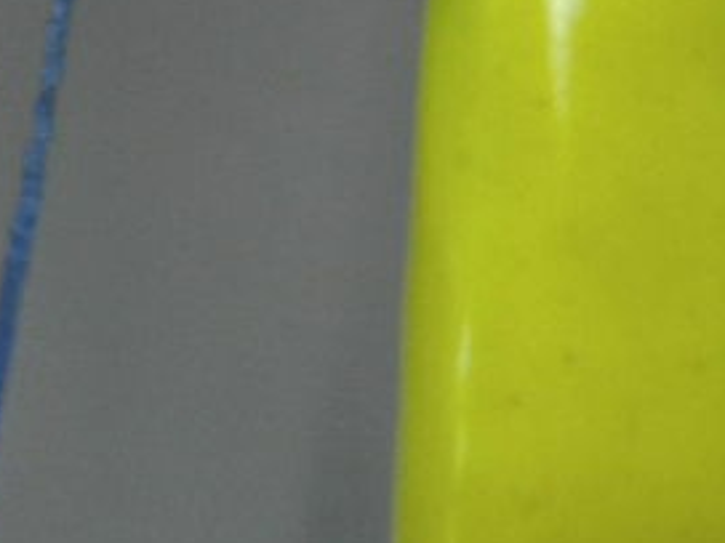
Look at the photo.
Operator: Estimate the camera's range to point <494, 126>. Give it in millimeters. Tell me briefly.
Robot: 118 mm.
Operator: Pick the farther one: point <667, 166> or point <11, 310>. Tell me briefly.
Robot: Looks like point <11, 310>.
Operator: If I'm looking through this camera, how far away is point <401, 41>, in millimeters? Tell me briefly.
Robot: About 401 mm.
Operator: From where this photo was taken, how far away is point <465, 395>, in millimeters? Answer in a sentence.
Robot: The depth is 120 mm.
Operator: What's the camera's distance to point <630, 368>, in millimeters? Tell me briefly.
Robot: Roughly 116 mm.
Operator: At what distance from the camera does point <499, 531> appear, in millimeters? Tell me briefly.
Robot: 119 mm, roughly.
